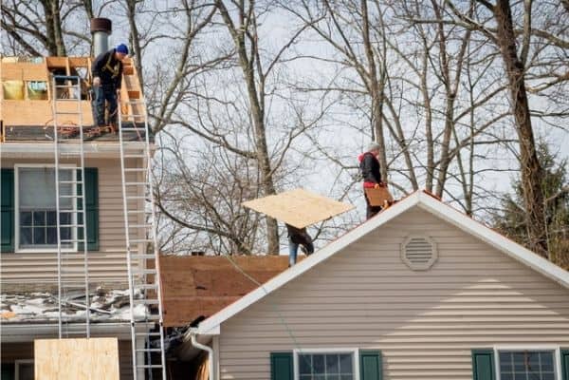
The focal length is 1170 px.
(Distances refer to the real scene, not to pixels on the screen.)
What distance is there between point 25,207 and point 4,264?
101 centimetres

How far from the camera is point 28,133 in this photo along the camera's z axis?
19594 millimetres

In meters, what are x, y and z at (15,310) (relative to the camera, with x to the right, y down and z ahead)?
(-4.09, 1.82, 17.86)

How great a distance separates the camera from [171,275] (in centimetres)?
2112

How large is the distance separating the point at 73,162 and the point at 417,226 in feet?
19.2

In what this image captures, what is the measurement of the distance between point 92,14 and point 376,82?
840 centimetres

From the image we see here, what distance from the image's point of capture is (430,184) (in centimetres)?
3256

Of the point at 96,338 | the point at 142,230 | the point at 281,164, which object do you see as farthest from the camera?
the point at 281,164

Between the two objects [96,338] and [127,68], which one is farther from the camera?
[127,68]

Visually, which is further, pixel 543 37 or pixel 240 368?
pixel 543 37

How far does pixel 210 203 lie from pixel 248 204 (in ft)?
53.4

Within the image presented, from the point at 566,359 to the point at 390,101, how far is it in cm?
1621

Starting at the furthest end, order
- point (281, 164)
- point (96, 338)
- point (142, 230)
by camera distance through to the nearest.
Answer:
point (281, 164) > point (142, 230) > point (96, 338)

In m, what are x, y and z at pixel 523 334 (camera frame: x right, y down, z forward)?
(3.77, 2.29, 18.56)

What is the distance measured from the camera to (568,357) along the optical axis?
18.6m

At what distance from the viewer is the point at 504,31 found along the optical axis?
24.8 m

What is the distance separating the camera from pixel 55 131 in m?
19.1

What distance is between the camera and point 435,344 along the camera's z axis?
18406 millimetres

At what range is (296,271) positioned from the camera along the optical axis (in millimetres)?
17906

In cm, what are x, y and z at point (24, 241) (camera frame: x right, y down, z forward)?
(-433, 86, 1955)

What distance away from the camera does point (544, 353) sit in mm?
18609

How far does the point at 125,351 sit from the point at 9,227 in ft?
9.46
